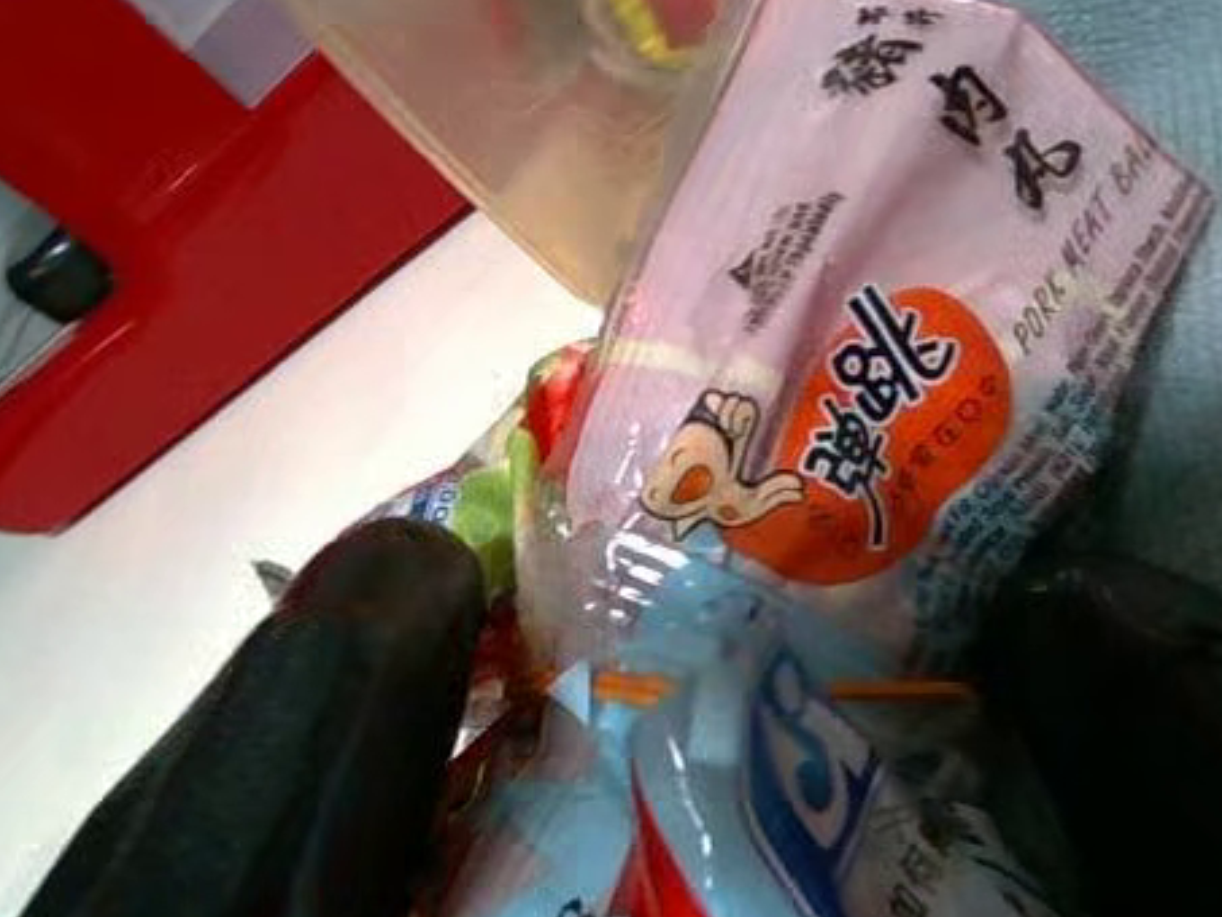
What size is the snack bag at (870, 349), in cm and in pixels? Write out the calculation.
True size ≈ 5.1 cm
Edge pixels: (768, 582), (1018, 14)
Apparent size = √((1018 - 768)² + (582 - 14)²) = 621 px
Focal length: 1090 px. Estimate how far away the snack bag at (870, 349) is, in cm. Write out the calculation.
Distance from the camera = focal length · true size / apparent size = 1090 · 5.1 / 621 = 9.0 cm
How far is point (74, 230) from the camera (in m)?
0.26
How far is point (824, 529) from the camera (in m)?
0.09
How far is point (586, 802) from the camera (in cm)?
6.8
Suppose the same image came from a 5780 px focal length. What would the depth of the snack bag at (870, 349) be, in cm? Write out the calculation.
Distance from the camera = focal length · true size / apparent size = 5780 · 5.1 / 621 = 47.5 cm
